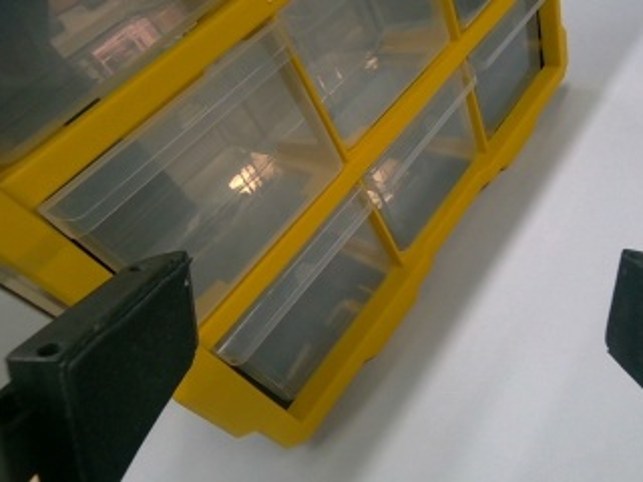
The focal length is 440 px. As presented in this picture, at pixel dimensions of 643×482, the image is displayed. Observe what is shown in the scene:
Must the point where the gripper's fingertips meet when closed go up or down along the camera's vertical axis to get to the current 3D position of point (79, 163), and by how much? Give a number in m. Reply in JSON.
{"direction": "up", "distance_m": 0.034}

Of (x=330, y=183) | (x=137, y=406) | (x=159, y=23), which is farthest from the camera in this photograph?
(x=330, y=183)

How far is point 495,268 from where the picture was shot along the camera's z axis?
0.296 m

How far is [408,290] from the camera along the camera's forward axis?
0.977 ft

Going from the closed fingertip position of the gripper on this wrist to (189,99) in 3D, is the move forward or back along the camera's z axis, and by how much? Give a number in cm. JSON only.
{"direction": "forward", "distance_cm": 6.0}

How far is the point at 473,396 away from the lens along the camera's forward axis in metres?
0.247

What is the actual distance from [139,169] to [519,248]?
247mm

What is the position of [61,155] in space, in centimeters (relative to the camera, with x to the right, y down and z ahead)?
(-8.5, -2.8, 14.9)

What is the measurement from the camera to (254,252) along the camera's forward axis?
0.709 ft

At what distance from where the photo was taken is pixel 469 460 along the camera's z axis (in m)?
0.226

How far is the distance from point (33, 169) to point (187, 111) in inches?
2.20

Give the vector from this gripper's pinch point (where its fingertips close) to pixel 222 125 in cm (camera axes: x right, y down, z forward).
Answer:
(-6.0, -5.6, 7.6)

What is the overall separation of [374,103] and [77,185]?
161mm

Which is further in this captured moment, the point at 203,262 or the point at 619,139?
the point at 619,139

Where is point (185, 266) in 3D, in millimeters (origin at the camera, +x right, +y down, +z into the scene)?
(-27, 5, 91)

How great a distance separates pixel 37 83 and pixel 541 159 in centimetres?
33.3

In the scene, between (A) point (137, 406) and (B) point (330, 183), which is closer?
(A) point (137, 406)

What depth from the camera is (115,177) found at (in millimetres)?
159

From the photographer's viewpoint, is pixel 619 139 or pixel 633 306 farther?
pixel 619 139

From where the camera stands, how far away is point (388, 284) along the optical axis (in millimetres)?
297

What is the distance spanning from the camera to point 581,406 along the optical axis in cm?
21.8

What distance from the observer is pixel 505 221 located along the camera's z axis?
1.039 ft

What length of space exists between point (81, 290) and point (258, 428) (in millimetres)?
122

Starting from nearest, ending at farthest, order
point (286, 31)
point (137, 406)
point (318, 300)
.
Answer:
1. point (137, 406)
2. point (286, 31)
3. point (318, 300)

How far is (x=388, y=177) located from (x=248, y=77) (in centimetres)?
10.2

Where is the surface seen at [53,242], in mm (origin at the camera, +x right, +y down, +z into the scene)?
(-88, 0, 150)

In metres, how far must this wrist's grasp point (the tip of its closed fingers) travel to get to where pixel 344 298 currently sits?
0.168
